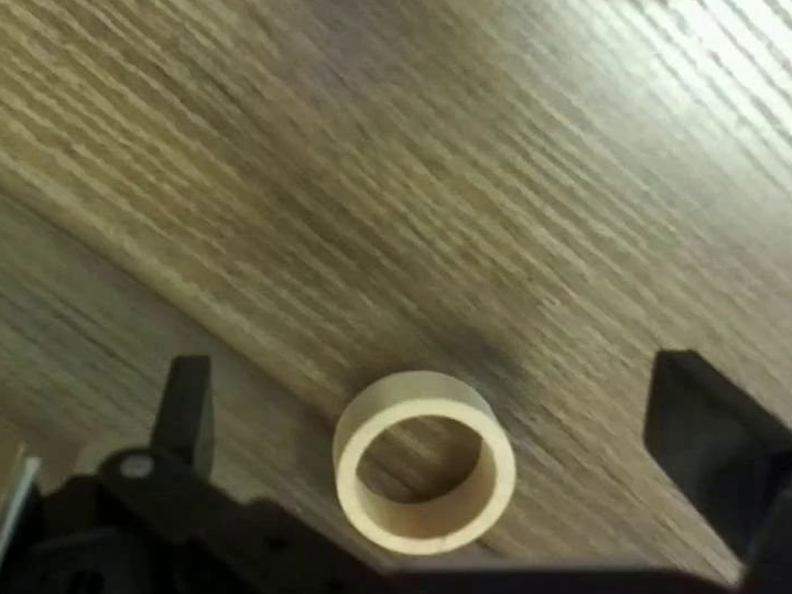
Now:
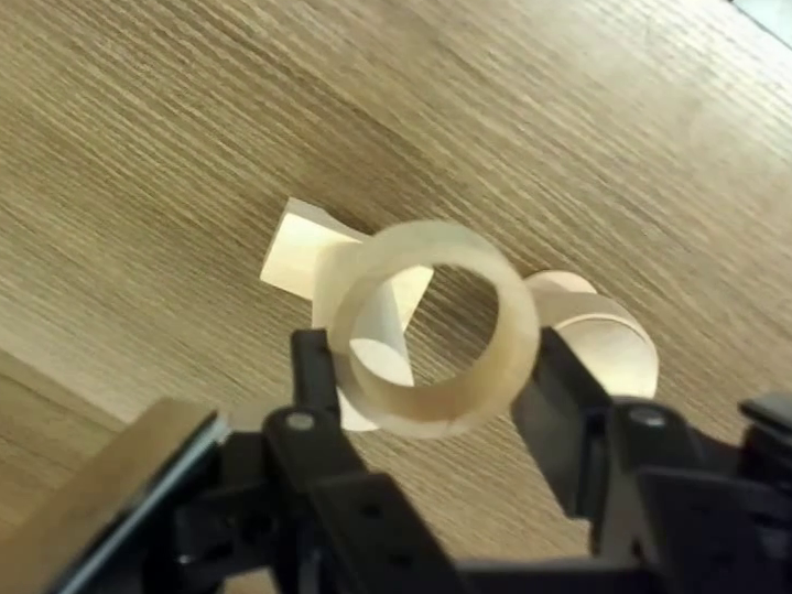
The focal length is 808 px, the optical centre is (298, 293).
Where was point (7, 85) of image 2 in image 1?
out of view
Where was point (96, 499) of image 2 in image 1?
on the gripper
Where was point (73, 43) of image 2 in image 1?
out of view
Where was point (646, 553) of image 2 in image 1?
on the gripper
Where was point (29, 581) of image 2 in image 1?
on the gripper
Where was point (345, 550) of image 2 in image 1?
on the gripper
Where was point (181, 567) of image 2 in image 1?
on the gripper
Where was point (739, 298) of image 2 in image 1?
out of view
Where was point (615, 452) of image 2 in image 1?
on the gripper
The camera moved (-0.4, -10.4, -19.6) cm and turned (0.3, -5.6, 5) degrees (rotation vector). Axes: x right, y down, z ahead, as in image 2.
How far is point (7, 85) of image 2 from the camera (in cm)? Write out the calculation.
In image 1: out of view, so can't triangulate
Depth ≈ 32.7 cm
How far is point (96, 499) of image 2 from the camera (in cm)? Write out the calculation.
In image 1: it moves with the camera, so can't triangulate
Depth ≈ 10.7 cm
